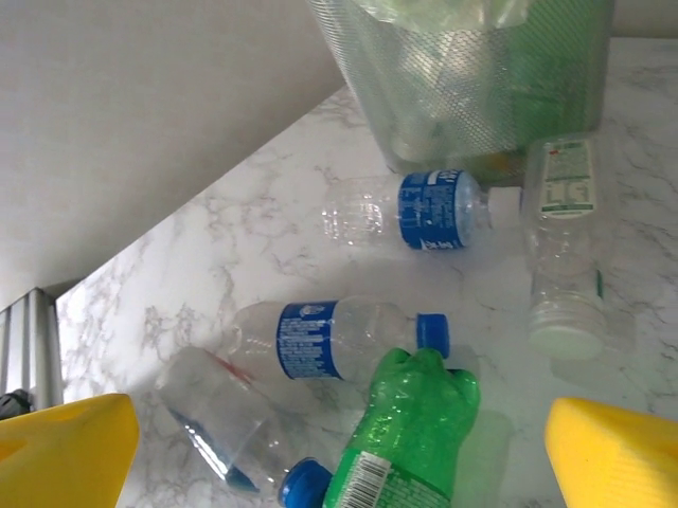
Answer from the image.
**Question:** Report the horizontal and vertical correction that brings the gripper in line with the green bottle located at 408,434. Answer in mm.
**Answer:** 34 mm to the right, 97 mm down

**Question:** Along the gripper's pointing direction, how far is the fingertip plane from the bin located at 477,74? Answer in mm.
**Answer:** about 245 mm

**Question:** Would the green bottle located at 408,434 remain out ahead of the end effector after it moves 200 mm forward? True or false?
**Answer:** false

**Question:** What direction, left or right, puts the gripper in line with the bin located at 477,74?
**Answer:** right

